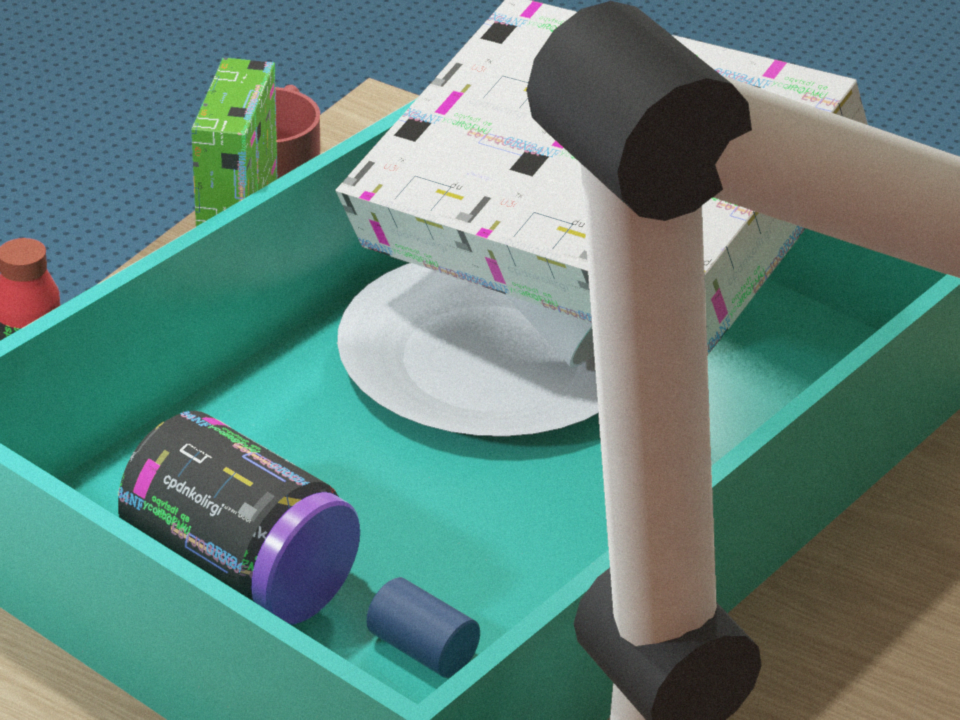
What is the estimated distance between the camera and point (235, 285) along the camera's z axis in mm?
1657

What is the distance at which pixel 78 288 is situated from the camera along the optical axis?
9.879 feet

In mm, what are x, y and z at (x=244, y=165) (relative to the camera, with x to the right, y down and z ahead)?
(-153, -126, 1634)

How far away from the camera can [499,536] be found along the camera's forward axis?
1.563m

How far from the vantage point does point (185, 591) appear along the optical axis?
135.5 cm

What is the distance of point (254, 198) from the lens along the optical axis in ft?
5.399

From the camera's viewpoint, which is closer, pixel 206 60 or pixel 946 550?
pixel 946 550

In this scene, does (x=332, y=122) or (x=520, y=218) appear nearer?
(x=520, y=218)

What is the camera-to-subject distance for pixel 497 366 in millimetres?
1696

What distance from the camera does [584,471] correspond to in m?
1.616

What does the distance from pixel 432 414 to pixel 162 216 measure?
156.1cm

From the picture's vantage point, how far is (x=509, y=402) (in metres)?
1.665

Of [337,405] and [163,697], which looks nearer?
[163,697]

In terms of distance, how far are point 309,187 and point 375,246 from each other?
59 millimetres

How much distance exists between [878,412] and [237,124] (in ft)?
1.473

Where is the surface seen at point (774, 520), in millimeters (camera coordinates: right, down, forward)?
(177, 97, 1515)

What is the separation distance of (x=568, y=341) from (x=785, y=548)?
210 millimetres
